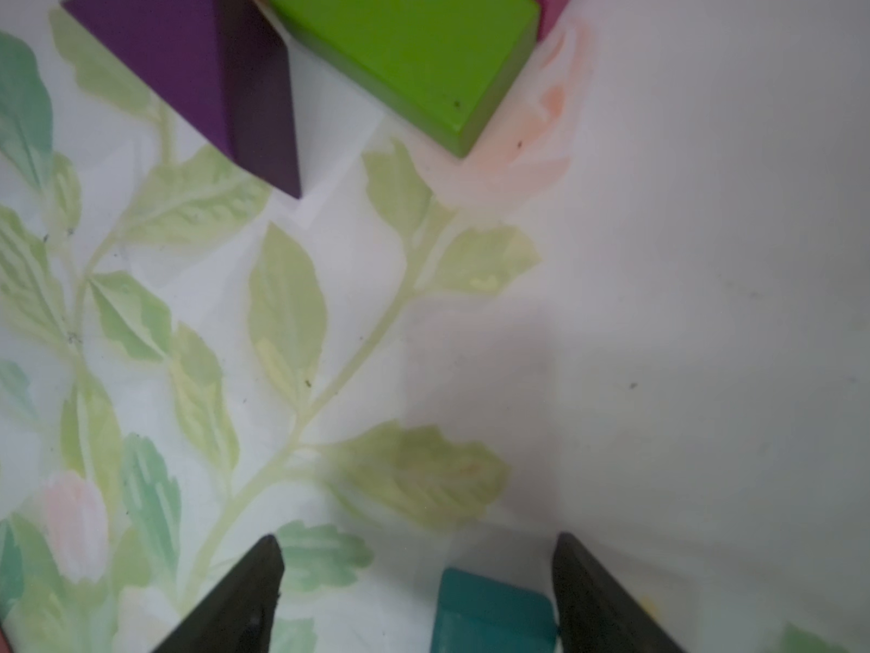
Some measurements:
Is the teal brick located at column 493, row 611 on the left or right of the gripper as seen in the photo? Right
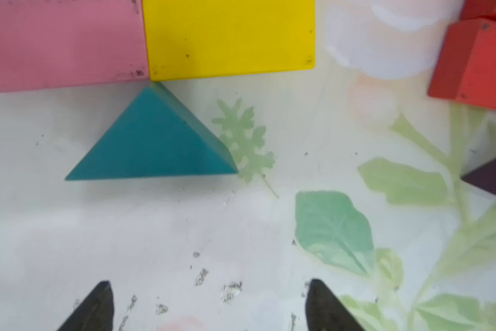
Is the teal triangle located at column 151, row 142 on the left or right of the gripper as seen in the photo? Left
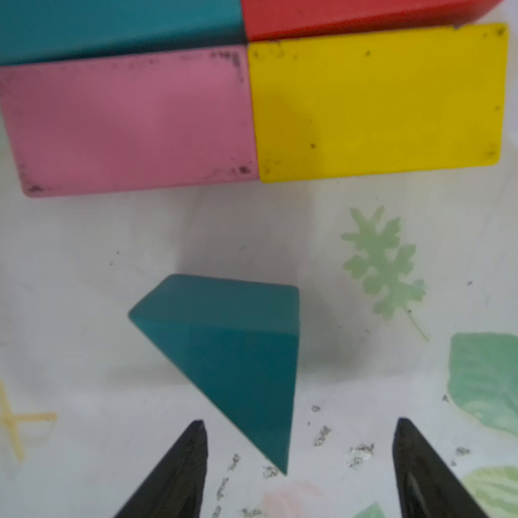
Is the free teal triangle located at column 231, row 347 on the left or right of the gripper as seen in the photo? Left
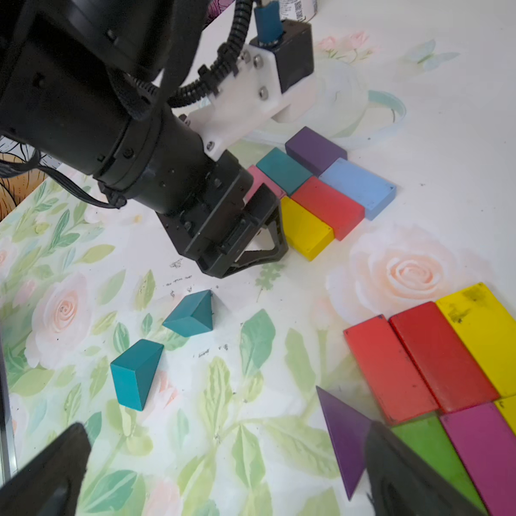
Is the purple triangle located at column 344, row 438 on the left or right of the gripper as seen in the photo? Right
